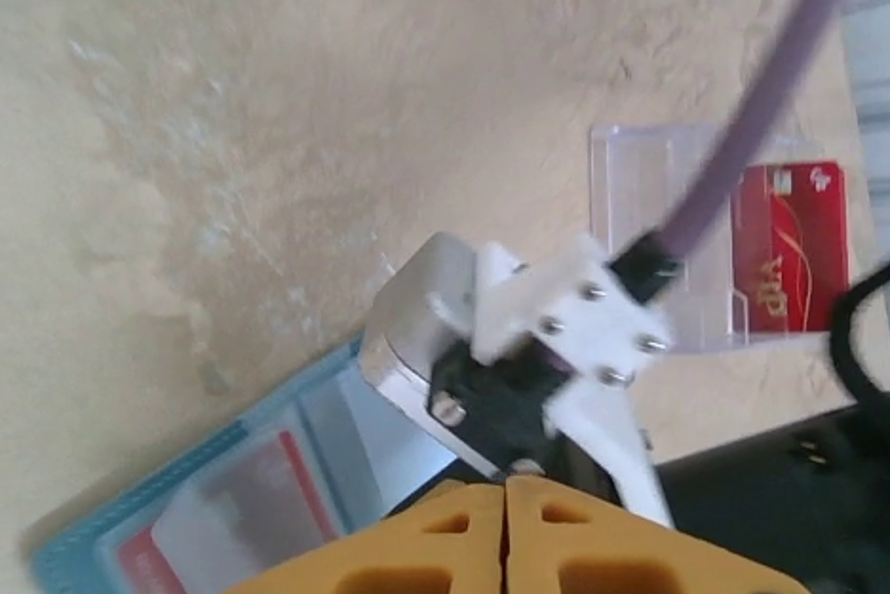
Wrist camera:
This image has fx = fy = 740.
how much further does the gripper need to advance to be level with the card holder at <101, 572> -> I'd say 0.059 metres.
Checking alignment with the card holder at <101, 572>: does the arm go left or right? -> Left.
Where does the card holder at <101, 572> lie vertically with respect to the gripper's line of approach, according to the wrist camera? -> Target offset 0.083 metres down.
